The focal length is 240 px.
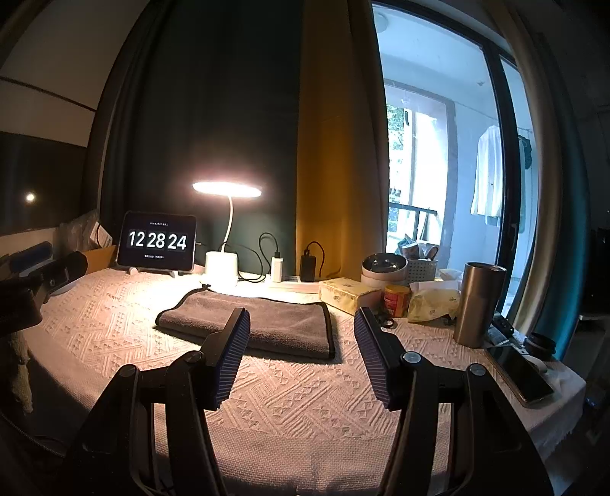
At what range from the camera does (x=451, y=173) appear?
6.501ft

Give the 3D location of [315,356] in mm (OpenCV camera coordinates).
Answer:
(19, 155, 319)

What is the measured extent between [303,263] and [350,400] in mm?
420

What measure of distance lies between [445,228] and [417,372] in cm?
250.8

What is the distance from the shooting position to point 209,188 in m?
0.486

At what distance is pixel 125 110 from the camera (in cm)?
52.7

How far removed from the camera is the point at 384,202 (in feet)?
2.068

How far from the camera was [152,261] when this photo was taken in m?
0.579

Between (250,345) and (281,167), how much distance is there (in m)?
0.488

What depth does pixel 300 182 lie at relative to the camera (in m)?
0.653

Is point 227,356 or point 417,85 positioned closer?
point 227,356

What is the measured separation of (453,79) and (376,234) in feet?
8.488

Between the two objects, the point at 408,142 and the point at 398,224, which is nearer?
the point at 408,142

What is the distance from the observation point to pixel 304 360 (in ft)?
1.035

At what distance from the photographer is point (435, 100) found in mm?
1878

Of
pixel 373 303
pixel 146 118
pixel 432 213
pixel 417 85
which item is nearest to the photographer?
pixel 373 303

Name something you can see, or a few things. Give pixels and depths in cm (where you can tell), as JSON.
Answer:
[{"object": "steel tumbler", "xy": [479, 303], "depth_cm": 31.7}, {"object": "phone", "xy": [520, 372]}, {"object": "red can", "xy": [397, 300], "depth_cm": 47.5}]

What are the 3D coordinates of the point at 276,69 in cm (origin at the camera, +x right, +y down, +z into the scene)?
(-8.1, -55.7, 56.6)
